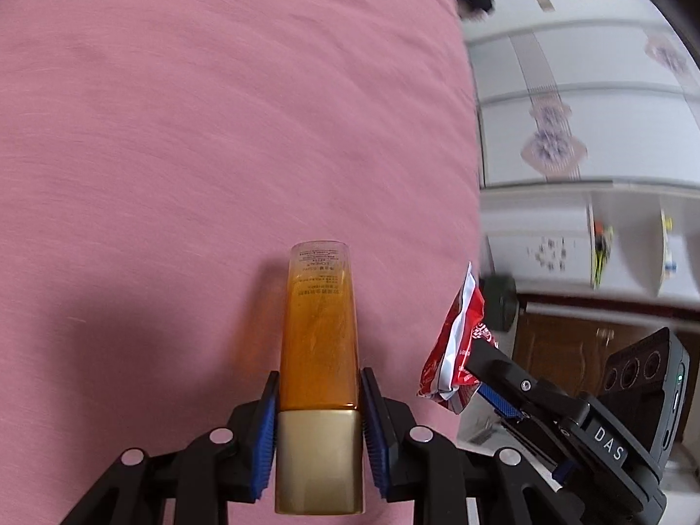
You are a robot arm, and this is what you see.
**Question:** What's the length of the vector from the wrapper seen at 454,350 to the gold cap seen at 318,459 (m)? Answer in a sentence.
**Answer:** distance from the wrapper seen at 454,350 to the gold cap seen at 318,459 is roughly 0.084 metres

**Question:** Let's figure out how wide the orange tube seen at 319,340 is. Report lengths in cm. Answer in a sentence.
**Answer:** Measured across, the orange tube seen at 319,340 comes to 2.9 centimetres.

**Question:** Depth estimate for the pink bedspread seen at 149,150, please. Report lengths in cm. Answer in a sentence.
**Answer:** Relative to the camera, the pink bedspread seen at 149,150 sits at a depth of 12.6 centimetres.

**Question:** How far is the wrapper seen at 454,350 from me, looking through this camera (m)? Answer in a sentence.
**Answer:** Looking through the camera, the wrapper seen at 454,350 is about 0.135 metres away.

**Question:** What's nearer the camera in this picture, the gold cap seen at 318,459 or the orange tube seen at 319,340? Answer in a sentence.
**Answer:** Of the gold cap seen at 318,459 and the orange tube seen at 319,340, nearest the camera position is the gold cap.

